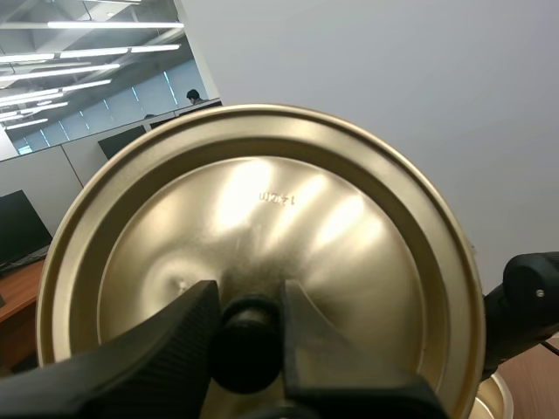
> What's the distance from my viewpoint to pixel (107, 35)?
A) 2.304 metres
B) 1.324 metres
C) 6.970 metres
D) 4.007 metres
D
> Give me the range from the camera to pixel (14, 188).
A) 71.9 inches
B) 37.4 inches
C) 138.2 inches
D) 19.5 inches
A
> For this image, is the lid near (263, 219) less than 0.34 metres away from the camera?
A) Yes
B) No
A
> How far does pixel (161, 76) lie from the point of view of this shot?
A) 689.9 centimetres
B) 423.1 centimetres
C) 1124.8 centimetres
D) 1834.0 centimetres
B
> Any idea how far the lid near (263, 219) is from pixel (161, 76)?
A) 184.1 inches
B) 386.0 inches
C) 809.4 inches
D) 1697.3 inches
A
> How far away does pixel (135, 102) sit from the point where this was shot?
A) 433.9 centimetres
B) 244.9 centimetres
A
